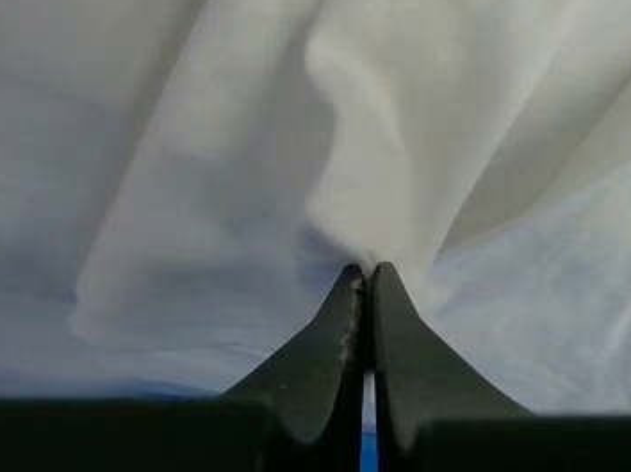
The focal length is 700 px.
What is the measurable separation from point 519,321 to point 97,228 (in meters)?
0.136

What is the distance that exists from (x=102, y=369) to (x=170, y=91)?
3.39 inches

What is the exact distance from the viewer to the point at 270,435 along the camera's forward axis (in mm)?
37

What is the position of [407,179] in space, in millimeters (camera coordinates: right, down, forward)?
(23, -14, 172)

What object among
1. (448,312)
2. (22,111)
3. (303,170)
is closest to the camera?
(22,111)

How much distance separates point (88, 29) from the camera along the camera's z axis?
13.8cm

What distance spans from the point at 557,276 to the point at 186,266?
11.3 cm

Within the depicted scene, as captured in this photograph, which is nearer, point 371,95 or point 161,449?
point 161,449

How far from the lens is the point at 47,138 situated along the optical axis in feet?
0.493

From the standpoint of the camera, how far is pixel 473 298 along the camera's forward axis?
0.696 feet

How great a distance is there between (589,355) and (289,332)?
0.390 ft

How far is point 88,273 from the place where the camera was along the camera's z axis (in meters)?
0.174

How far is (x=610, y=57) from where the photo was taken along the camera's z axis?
6.72 inches

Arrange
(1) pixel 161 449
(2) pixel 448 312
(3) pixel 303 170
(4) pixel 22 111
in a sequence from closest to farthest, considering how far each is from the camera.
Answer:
1. (1) pixel 161 449
2. (4) pixel 22 111
3. (3) pixel 303 170
4. (2) pixel 448 312

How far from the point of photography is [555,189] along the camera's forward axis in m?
0.190

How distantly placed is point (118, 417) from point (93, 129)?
126 mm

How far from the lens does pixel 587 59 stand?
169mm

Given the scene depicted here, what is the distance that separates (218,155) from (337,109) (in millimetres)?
29

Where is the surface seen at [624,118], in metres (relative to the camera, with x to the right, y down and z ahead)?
(0.083, -0.031, 0.179)

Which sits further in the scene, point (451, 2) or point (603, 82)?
point (603, 82)

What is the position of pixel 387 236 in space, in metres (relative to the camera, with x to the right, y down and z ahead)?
(0.018, 0.000, 0.175)

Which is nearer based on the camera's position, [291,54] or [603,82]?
[291,54]

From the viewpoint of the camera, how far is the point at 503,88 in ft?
0.534
